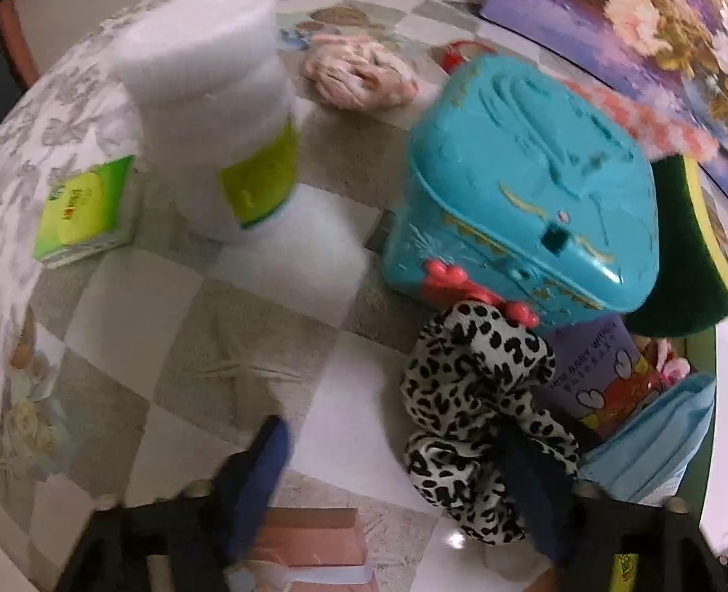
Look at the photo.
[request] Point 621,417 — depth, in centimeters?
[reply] 10.9 cm
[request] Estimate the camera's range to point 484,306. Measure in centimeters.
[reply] 10.2 cm
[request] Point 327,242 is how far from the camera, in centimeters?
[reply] 15.5 cm
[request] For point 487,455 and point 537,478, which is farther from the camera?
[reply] point 487,455
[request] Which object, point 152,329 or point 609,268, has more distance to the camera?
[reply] point 152,329
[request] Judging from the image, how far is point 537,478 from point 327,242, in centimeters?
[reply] 12.6 cm
